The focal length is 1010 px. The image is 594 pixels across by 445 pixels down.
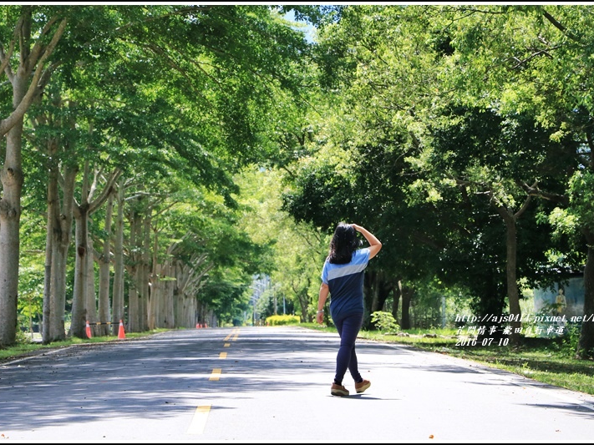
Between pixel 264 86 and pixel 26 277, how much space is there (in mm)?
38481

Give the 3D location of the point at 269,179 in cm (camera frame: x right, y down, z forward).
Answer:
(-132, -208, 4817)

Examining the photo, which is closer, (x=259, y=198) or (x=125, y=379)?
(x=125, y=379)

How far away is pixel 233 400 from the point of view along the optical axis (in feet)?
36.1

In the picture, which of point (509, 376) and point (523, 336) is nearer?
point (509, 376)

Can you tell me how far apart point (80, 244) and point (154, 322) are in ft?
94.6

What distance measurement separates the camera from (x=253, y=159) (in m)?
31.3

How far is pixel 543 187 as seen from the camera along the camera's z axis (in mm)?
28690

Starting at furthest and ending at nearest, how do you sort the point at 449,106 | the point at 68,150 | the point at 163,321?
1. the point at 163,321
2. the point at 68,150
3. the point at 449,106

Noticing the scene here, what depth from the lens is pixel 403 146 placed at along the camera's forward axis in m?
28.1

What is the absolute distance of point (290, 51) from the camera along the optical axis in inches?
888

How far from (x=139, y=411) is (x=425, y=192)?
20.7 m

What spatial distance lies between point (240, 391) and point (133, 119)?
14.8 m

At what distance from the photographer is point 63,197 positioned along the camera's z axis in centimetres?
3376

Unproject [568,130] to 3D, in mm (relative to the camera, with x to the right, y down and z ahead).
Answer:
(5704, -1931, 21092)

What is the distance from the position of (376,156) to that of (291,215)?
798 centimetres

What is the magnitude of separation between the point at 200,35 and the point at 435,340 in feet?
53.7

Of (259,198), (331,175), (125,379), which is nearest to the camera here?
(125,379)

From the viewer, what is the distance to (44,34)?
22534 millimetres

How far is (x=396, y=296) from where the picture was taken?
55829 mm

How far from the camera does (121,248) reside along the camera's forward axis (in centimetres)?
4554

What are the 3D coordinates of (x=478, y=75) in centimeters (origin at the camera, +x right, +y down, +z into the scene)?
(318, -258, 1764)

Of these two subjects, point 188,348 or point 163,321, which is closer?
point 188,348
